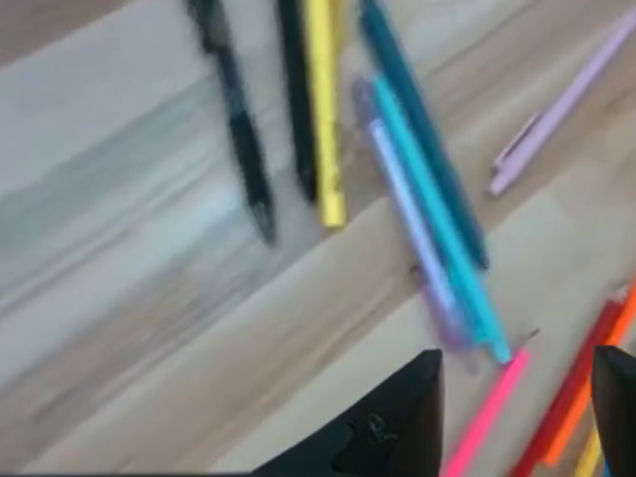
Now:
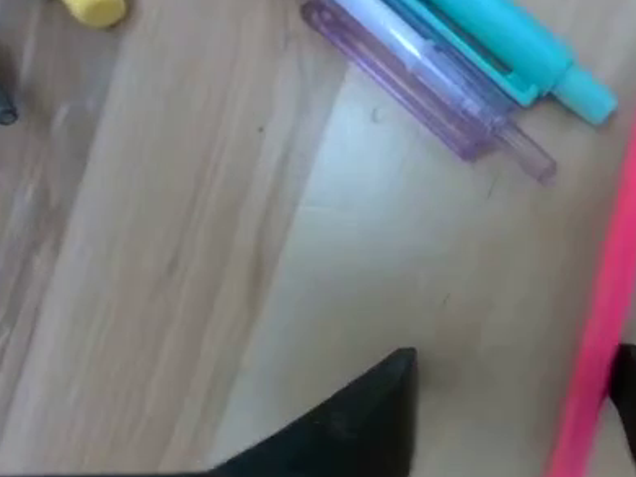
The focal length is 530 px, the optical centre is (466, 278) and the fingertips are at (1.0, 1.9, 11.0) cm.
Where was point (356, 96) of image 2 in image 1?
[406, 310]
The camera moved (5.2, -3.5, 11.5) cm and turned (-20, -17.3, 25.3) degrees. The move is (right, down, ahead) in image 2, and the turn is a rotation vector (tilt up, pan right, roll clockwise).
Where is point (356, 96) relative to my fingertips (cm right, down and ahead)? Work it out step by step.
In image 1: (406, 310)
Lens distortion: small
Without the rotation = (406, 310) rotated by (20, 17.3, -25.3) degrees = (543, 112)
Parallax in x = 543 − 356 = 187 px
Pixels from centre = 543 − 466 = 77 px
Depth = (focal length × move right − pixels from centre × move ahead) / parallax = (530 × 5.2 − 77 × 11.5) / 187 = (2756 − 885.5) / 187 = 1870.5 / 187 = 10.0 cm
Right of the camera = (x − centre x) × depth / focal length = (356 − 466) × 10.0 / 530 = -2.1 cm
Down from the camera = (y − centre y) × depth / focal length = (96 − 278) × 10.0 / 530 = -3.4 cm
From the fingertips = (right, down, depth) − fingertips = (-2.1, -3.4, 10.0) − (1.0, 1.9, 11.0) = (-3.1, -5.3, -1.0) cm
Would closing now pinch that exact spot? no
